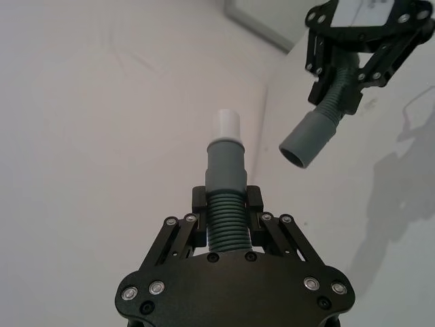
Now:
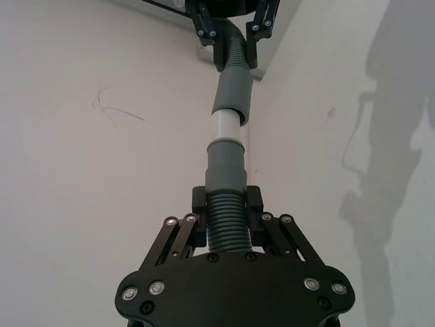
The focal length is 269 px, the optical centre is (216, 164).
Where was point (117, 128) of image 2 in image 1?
[130, 78]
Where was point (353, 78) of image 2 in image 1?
[412, 68]
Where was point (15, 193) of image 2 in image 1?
[12, 130]
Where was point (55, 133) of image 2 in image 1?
[62, 72]
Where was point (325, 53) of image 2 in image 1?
hidden
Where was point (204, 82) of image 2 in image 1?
[230, 44]
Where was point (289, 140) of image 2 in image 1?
hidden
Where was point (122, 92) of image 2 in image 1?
[141, 39]
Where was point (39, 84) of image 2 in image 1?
[50, 12]
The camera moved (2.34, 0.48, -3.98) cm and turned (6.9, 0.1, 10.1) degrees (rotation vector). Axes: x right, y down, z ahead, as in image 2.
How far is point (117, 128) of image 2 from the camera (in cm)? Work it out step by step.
Same point in image 1: (130, 78)
Lens distortion: small
With the camera's turn undone = (130, 78) rotated by (-6.9, -0.1, -10.1) degrees = (121, 128)
Disparity in x = 121 − 117 = 4 px, too small to triangulate
Depth ≈ 65.9 cm
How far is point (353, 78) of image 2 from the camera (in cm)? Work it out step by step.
Same point in image 1: (412, 68)
Lens distortion: small
With the camera's turn undone = (412, 68) rotated by (-6.9, -0.1, -10.1) degrees = (387, 72)
Disparity in x = 387 − 353 = 34 px
Pixels from centre = 387 − 216 = 171 px
Depth = (focal length × move right − pixels from centre × move ahead) ÷ disparity = (269 × 2.34 − 171 × (-3.98)) ÷ 34 = (629.46 − (-680.58)) ÷ 34 = 1310.04 ÷ 34 = 38.5 cm
